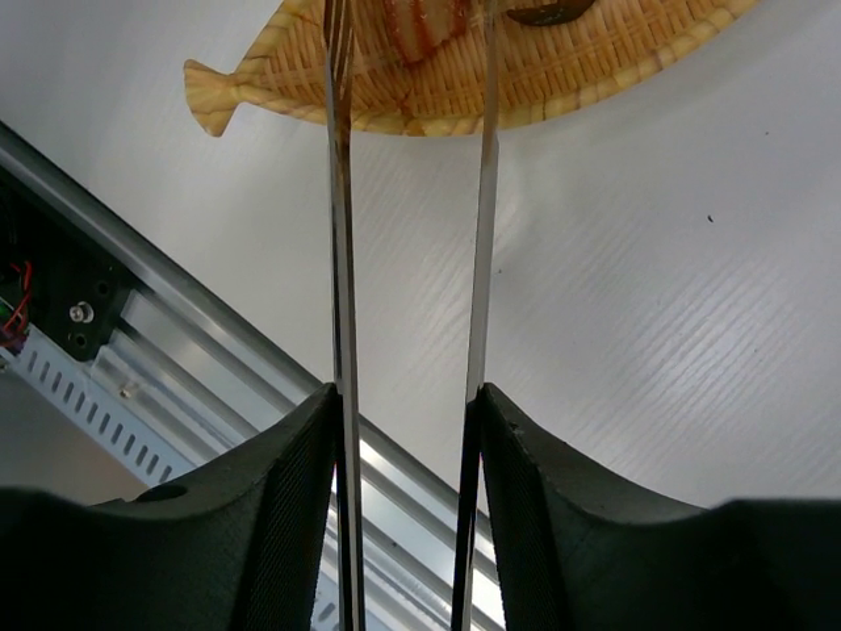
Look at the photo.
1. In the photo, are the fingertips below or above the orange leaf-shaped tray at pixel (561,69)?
below
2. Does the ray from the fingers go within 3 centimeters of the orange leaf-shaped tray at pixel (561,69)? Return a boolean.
false
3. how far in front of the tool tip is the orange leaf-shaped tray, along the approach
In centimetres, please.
~12.8 centimeters
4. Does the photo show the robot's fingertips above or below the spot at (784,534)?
above
